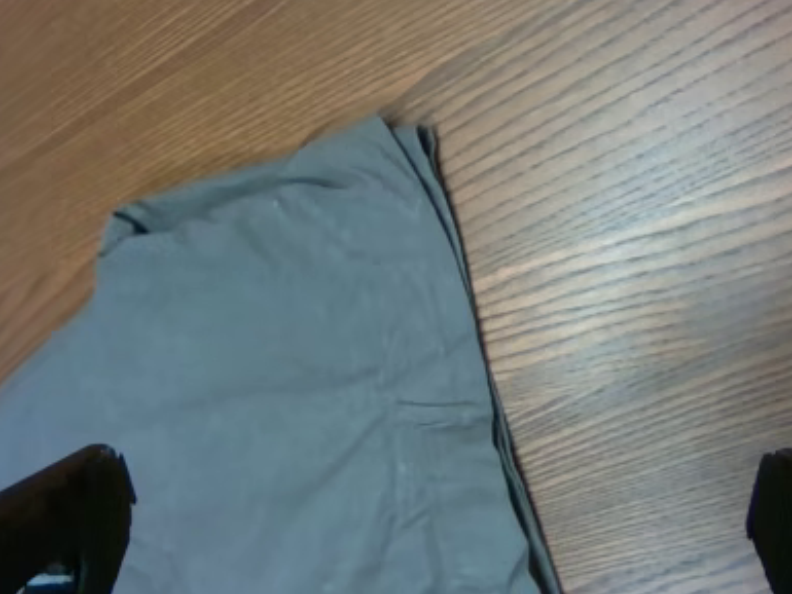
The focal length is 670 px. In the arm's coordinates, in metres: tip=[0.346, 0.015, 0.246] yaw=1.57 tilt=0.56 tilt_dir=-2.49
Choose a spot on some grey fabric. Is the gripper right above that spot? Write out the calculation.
Grey fabric: at (266, 356)
Spot straight below the gripper: (625, 313)
Error right in the image ≈ -0.216 m
Error up in the image ≈ -0.037 m
Image right, in the arm's axes = (cos(yaw), sin(yaw)) = (cos(1.57), sin(1.57)) = (0.001, 1.000)
Image up, in the arm's axes = (-sin(yaw), cos(yaw)) = (-1.000, 0.001)
Move = error right · image right + error up · image up = -0.216 · (0.001, 1.000) + (-0.037) · (-1.000, 0.001) = (0.037, -0.216) m
Target = tip + move = (0.346, 0.015) + (0.037, -0.216) = (0.383, -0.201) m
Distance to move = √(0.037² + (-0.216)²) = 0.219 m
Lined up (within 0.02 m)? 0.219 ≥ 0.02, so no
